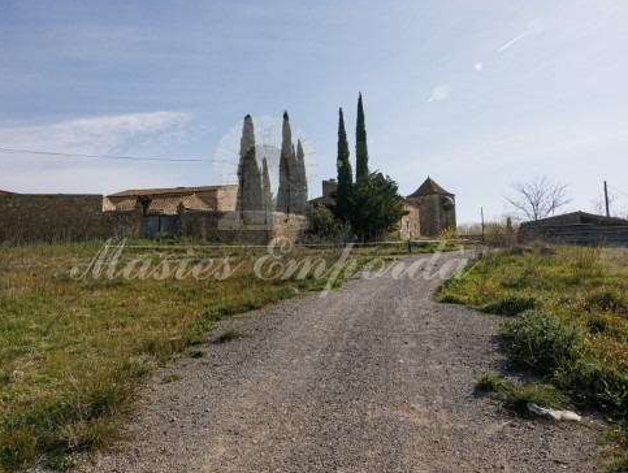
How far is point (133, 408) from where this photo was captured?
5.16 m

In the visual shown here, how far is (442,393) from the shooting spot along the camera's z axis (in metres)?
5.77

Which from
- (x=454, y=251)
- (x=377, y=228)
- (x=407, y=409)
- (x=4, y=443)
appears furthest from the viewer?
(x=377, y=228)

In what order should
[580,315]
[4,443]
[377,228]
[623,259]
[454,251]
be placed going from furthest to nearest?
1. [377,228]
2. [454,251]
3. [623,259]
4. [580,315]
5. [4,443]

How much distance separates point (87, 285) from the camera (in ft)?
39.4

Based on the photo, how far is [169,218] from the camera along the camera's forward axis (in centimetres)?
2689

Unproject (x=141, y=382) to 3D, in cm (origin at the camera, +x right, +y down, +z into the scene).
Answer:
(-205, 172, 597)

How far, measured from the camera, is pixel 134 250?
19788mm

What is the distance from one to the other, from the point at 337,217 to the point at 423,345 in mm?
26691

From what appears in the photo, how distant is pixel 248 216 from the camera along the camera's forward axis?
2719 cm

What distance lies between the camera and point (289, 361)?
6.97 meters

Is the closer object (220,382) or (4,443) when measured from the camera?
(4,443)

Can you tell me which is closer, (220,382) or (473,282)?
(220,382)

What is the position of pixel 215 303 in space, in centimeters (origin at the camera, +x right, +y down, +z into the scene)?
(-214, 143, 1089)

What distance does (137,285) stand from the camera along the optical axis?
12652mm

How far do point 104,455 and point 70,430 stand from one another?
1.35 feet

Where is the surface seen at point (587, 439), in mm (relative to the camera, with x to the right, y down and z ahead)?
(2316, 1732, 4680)

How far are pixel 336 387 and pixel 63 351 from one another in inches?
160

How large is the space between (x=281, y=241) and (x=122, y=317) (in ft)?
46.4

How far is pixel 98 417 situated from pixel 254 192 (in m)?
30.2

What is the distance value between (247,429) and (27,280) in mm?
9253

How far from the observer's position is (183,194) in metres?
36.3
